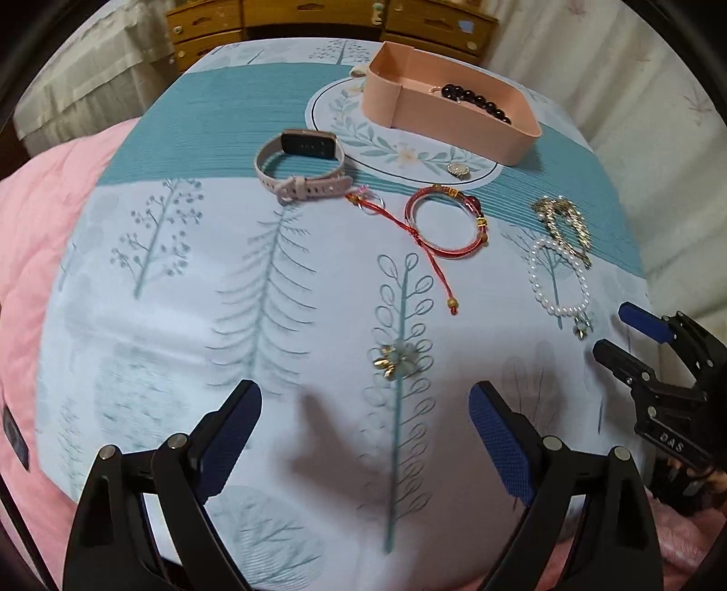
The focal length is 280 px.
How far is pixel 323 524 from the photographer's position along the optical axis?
12.4cm

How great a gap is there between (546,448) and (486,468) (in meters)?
0.101

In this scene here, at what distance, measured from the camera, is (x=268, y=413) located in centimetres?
14.1

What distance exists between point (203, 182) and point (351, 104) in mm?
162

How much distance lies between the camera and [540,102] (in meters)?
0.309

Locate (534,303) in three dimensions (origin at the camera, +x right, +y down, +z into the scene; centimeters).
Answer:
(12.8, -0.4, 18.0)

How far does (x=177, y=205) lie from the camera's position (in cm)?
17.2

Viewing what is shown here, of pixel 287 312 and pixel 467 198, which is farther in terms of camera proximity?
pixel 467 198

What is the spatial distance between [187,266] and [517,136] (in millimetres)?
285

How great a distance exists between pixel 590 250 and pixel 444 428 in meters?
0.234

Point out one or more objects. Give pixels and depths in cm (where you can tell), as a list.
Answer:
- pink tray (455, 118): 19.2 cm
- small ring (456, 169)
- small flower charm (395, 358): 15.8 cm
- pink watch (302, 168): 19.2 cm
- black bead bracelet (477, 102)
- red cord bracelet (475, 211)

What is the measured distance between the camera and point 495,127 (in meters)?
0.186

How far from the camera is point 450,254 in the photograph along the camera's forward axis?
179mm

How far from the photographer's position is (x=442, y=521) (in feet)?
0.427

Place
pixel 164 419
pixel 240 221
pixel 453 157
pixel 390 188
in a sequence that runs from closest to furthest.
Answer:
pixel 164 419, pixel 240 221, pixel 390 188, pixel 453 157

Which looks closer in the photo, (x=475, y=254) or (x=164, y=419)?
(x=164, y=419)

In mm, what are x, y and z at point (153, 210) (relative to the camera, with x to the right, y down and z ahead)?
(-168, -79, 169)

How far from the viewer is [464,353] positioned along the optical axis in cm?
16.3
